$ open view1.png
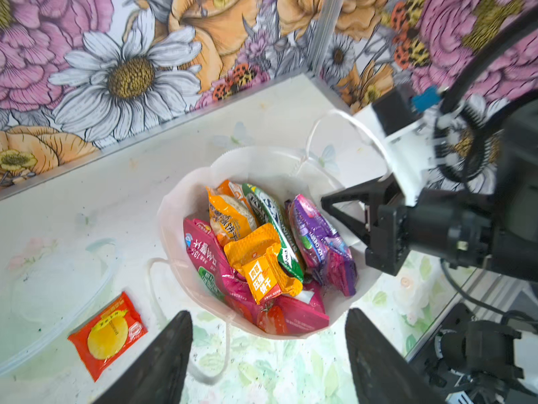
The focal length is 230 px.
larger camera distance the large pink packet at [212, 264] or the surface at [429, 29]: the surface at [429, 29]
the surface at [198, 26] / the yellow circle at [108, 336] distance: 593 millimetres
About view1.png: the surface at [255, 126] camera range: 636 millimetres
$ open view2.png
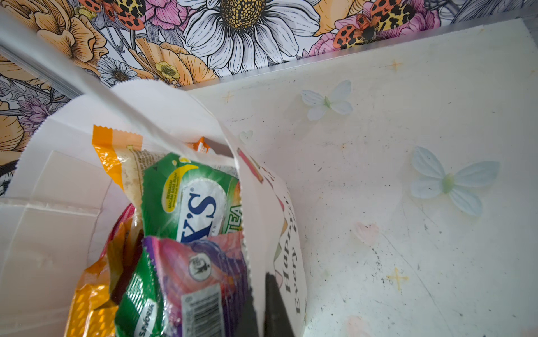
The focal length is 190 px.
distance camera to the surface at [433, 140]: 314 millimetres
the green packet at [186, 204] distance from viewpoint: 136 millimetres
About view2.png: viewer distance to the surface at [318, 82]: 423 millimetres
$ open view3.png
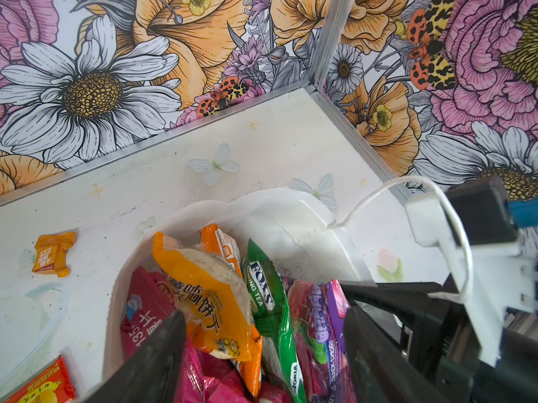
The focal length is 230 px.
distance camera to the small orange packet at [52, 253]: 398 millimetres
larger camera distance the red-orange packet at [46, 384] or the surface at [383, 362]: the red-orange packet at [46, 384]
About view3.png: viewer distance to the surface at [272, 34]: 519 millimetres
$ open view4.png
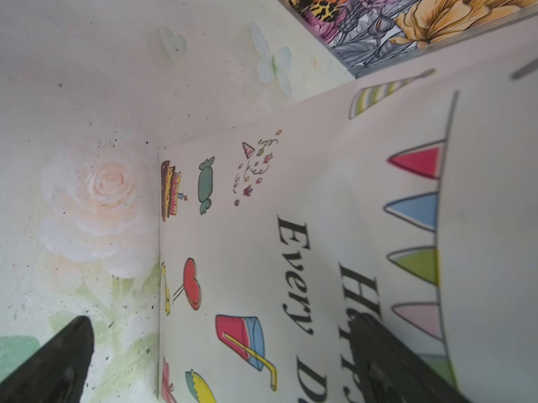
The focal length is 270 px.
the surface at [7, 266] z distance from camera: 151 millimetres
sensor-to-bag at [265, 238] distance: 138 millimetres
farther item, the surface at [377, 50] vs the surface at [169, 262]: the surface at [377, 50]
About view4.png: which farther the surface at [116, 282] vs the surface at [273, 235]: the surface at [116, 282]
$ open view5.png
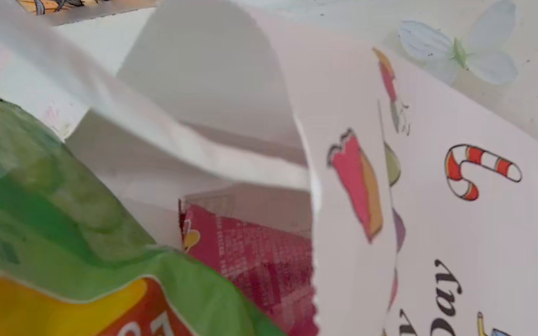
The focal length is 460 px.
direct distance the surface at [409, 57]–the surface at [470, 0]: 75 millimetres
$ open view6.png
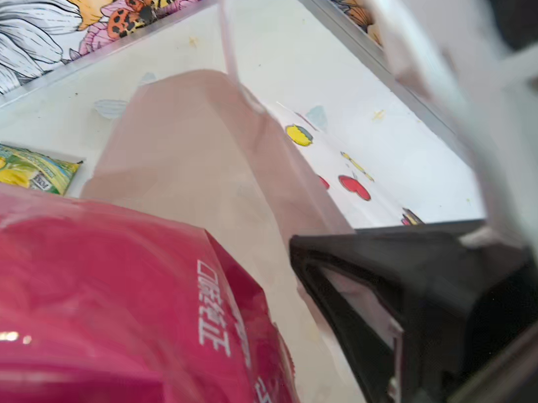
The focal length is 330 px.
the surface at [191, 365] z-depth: 79 millimetres
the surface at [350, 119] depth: 497 millimetres
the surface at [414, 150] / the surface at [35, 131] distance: 541 millimetres
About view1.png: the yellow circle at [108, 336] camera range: 394 millimetres
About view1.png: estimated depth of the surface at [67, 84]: 427 millimetres
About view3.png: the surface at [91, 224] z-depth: 445 millimetres
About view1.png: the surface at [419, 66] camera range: 543 millimetres
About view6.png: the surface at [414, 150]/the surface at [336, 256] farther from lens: the surface at [414, 150]
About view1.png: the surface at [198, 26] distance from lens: 486 millimetres
